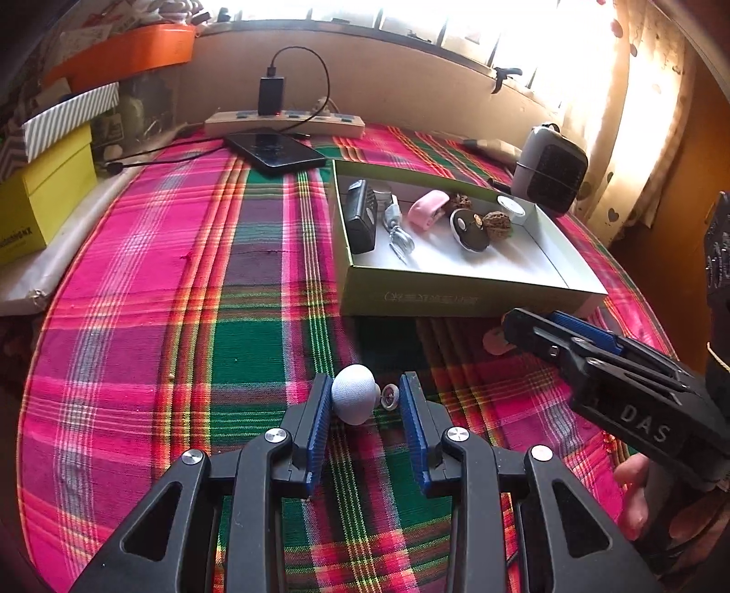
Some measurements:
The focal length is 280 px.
Verify: the shallow green box at 456,299 has smaller depth from the camera than the phone at 274,151. Return JSON.
Answer:
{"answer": true}
When you look at this picture and think about how far things are from the camera, which would you say is nearer, point 349,129 or point 579,433? Return JSON.
Answer:
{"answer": "point 579,433"}
Tell me if point 172,417 is nearer to the camera than 7.2 cm. Return JSON.
Answer:
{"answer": false}
Who's farther from the camera here, point 237,93 or point 134,314? Return JSON.
Answer:
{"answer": "point 237,93"}
Compute the depth difference, point 288,238 minus point 450,343. Give it in centimeters. Return JSON.
Answer:
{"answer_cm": 3.2}
how far is it the phone at 274,151 to point 349,129
Give it in centimeters. Return JSON.
Answer:
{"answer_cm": 15.7}
